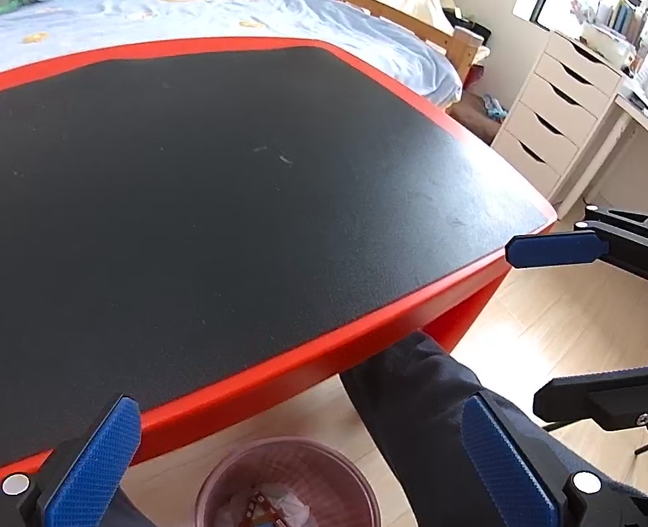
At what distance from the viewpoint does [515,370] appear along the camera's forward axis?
33.29 inches

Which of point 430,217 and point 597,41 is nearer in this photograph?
point 430,217

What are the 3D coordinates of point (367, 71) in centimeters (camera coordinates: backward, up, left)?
(-57.1, 30.1, -7.1)

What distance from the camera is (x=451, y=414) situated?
33.9cm

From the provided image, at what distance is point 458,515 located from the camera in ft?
0.86

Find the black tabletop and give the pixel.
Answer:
[166,202]

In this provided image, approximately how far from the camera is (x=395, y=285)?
0.26 metres

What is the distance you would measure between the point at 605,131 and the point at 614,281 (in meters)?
0.58

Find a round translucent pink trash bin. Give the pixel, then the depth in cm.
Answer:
[288,519], 51.3 cm

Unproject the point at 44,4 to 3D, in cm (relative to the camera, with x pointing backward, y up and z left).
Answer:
(-79.9, 82.5, 83.4)

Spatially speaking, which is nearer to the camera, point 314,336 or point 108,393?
point 108,393

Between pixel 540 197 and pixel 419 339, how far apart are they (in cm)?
23.6

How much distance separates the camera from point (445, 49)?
0.95 meters

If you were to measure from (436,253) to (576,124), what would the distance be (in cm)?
136.5

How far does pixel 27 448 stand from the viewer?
0.13 metres

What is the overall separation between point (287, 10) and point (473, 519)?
131.3cm

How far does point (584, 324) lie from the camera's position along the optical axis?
40.95 inches

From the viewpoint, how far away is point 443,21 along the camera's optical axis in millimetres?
1526

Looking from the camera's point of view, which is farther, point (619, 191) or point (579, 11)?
point (619, 191)
